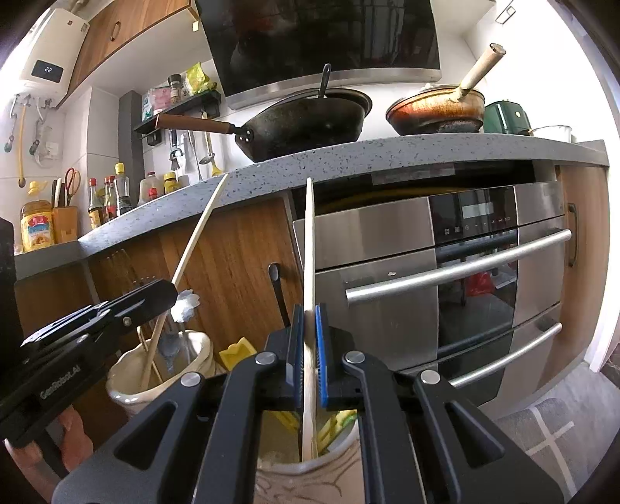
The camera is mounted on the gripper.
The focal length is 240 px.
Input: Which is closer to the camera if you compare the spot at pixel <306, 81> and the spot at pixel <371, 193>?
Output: The spot at pixel <371, 193>.
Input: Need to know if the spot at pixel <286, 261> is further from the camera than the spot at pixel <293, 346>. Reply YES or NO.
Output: YES.
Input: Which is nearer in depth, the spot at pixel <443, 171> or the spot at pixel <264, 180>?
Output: The spot at pixel <264, 180>.
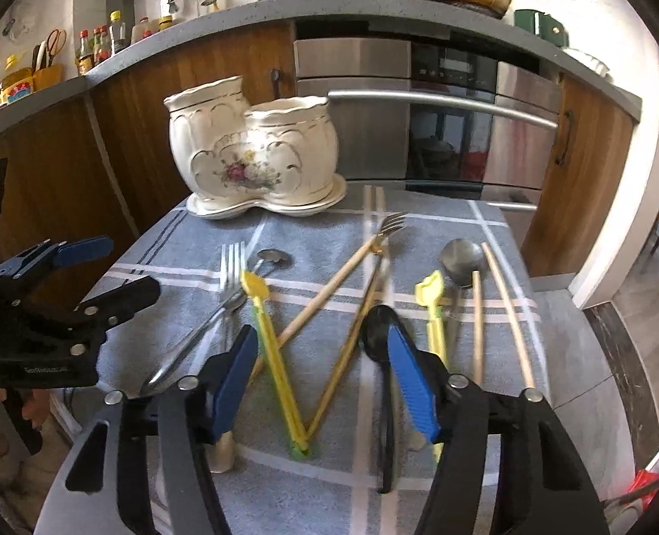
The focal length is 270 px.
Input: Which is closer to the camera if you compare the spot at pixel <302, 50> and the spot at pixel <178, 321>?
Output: The spot at pixel <178, 321>.
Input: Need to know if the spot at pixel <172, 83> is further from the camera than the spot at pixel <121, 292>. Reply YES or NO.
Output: YES.
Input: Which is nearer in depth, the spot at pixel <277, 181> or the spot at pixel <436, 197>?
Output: The spot at pixel <277, 181>.
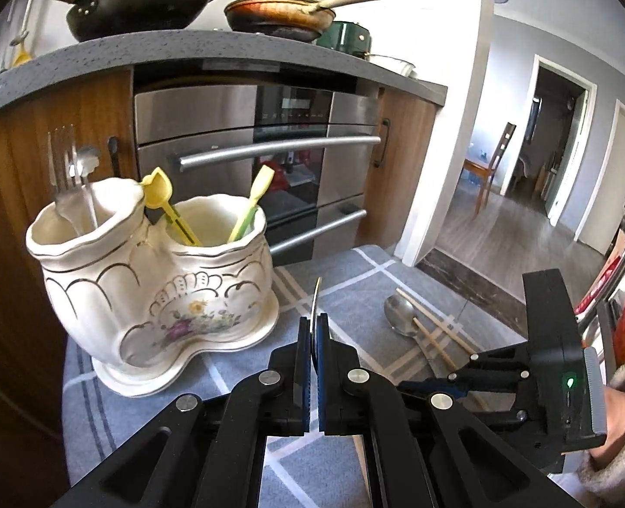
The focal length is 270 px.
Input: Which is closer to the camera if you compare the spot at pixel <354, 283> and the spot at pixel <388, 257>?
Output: The spot at pixel <354, 283>.
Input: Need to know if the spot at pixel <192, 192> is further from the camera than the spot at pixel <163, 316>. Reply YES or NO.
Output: YES.
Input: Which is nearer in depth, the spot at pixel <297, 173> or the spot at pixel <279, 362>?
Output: The spot at pixel <279, 362>.
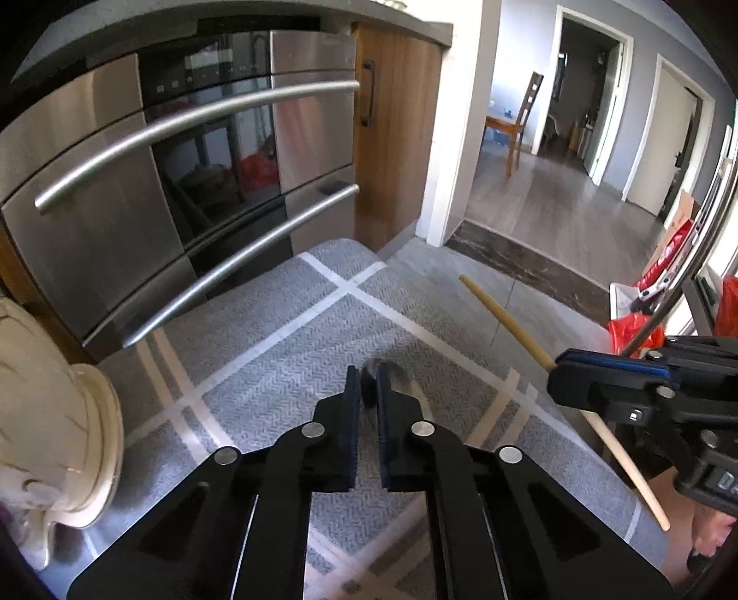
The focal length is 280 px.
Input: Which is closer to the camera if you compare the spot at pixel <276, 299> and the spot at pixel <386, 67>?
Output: The spot at pixel <276, 299>.
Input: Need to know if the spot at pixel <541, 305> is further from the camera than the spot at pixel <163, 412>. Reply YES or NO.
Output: YES.
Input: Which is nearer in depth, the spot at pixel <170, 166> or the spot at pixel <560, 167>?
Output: The spot at pixel <170, 166>.
